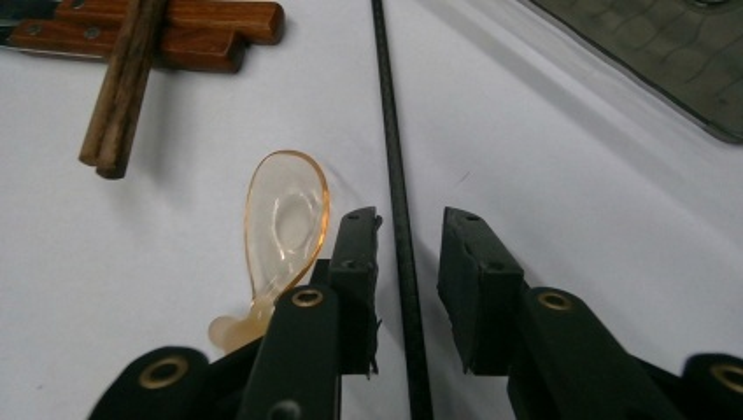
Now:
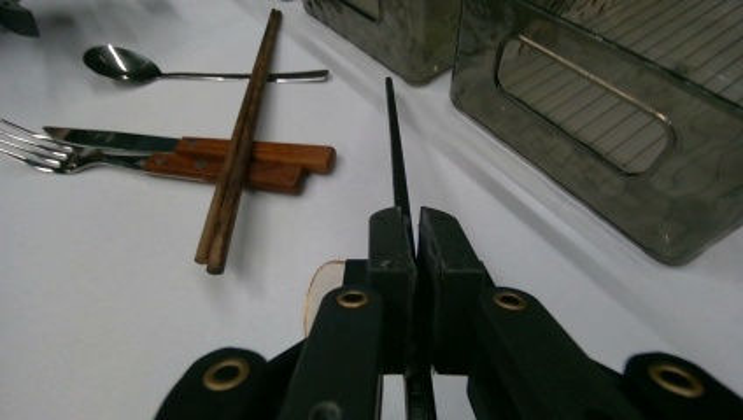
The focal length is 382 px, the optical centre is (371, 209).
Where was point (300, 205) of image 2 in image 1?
[238, 86]
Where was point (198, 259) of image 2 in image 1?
[85, 158]
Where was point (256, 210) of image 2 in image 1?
[177, 95]
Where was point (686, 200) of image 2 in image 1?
out of view
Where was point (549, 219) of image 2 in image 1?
[574, 91]
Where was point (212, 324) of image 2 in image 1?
[122, 247]
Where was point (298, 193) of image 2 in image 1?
[235, 70]
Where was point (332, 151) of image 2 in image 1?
[277, 9]
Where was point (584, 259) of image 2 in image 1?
[621, 141]
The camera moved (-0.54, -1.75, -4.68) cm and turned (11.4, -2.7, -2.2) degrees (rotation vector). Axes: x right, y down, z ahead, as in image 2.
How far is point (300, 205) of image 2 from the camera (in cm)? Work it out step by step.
Same point in image 1: (238, 86)
Lens distortion: small
Corrected for the turn = (238, 86) rotated by (-11.4, 2.7, 2.2) degrees = (266, 163)
Shift in y = 163 - 205 = -42 px
Pixels from centre = 163 - 209 = -46 px
Depth = (focal length × move down - pixels from centre × move ahead) / shift = (382 × (-1.75) - (-46) × (-4.68)) / (-42) = (-668.5 - 215.28) / (-42) = -883.78 / (-42) = 21.0 cm
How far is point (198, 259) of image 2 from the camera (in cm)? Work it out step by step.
Same point in image 1: (85, 158)
Lens distortion: small
Corrected for the turn = (85, 158) rotated by (-11.4, 2.7, 2.2) degrees = (115, 225)
Shift in x = 115 - 198 = -83 px
Pixels from centre = 115 - 371 = -256 px
Depth = (focal length × move right - pixels from centre × move ahead) / shift = (382 × (-0.54) - (-256) × (-4.68)) / (-83) = (-206.28 - 1198.08) / (-83) = -1404.36 / (-83) = 16.9 cm
